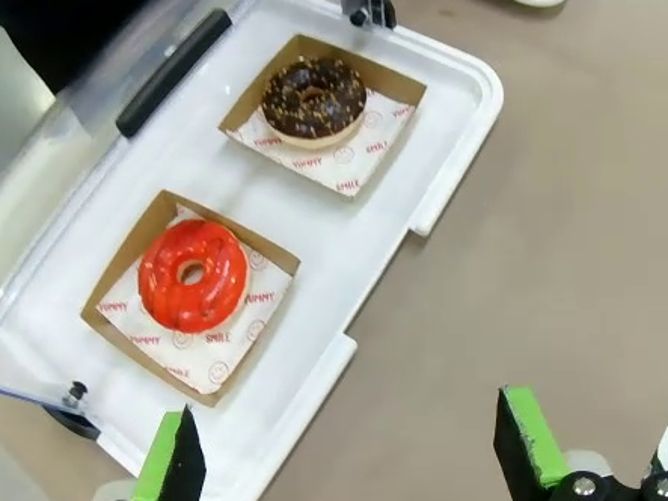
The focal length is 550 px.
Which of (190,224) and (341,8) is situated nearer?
(190,224)

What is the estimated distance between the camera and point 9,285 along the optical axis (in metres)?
0.268

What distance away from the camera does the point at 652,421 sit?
370mm

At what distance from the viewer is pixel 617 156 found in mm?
455

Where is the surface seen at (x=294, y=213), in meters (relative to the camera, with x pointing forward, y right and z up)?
(0.456, -0.033, 0.031)

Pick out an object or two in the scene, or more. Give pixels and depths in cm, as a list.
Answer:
- red donut (195, 273): 42.3 cm

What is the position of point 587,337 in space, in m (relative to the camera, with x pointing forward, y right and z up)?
(0.401, 0.203, -0.070)

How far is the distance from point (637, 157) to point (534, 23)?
0.593 ft

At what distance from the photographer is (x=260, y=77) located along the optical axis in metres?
0.481

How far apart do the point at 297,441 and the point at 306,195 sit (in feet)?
0.662

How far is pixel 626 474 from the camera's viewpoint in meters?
0.358

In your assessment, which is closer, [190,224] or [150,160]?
[190,224]

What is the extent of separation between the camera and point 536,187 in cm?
45.1

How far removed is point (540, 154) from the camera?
0.461m

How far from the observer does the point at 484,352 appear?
406mm

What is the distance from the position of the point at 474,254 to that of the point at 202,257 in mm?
217

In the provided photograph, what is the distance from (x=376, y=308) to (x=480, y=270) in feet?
0.294

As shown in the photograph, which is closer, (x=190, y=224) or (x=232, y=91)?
(x=190, y=224)
